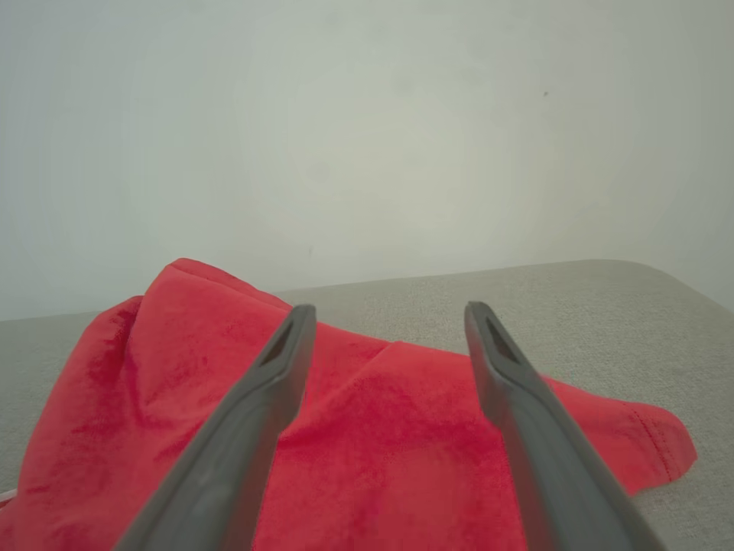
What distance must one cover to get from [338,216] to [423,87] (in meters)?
0.23

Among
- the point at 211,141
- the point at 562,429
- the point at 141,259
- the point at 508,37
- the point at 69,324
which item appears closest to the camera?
the point at 562,429

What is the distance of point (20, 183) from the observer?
2.124 feet

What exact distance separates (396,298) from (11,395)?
0.36 metres

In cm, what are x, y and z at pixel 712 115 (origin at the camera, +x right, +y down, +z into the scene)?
(52.6, -24.7, 52.5)

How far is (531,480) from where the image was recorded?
61 mm

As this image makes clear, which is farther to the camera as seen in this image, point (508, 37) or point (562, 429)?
point (508, 37)

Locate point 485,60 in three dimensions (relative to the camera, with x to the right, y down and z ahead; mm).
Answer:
(167, -303, 535)

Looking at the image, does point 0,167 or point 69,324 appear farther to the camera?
point 0,167

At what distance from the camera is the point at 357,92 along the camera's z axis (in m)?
0.56

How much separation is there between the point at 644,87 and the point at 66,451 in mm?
759

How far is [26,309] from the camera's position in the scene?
72.9cm

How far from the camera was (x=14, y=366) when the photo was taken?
0.39 m

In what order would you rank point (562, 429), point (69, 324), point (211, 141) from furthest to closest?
point (211, 141), point (69, 324), point (562, 429)

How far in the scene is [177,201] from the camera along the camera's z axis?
25.19 inches

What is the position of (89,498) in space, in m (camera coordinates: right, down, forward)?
(-0.154, 0.124, 0.207)

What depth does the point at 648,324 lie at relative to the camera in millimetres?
315

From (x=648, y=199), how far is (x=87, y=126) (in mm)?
887

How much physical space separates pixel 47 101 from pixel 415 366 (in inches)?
27.45

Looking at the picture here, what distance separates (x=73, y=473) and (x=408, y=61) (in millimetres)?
576

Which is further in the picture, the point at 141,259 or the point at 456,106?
the point at 141,259

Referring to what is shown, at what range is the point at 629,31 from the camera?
19.77 inches

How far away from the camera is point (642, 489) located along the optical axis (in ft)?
0.60
